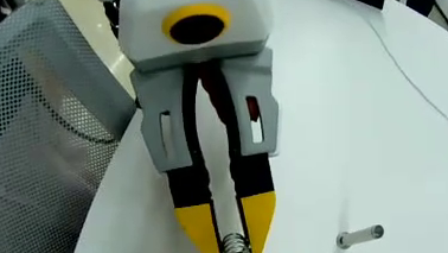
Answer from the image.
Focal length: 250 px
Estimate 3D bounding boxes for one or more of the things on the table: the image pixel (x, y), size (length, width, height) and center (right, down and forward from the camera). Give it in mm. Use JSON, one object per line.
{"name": "metal cylinder", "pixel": [345, 240], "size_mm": [14, 11, 58], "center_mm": [110, 93, 173]}

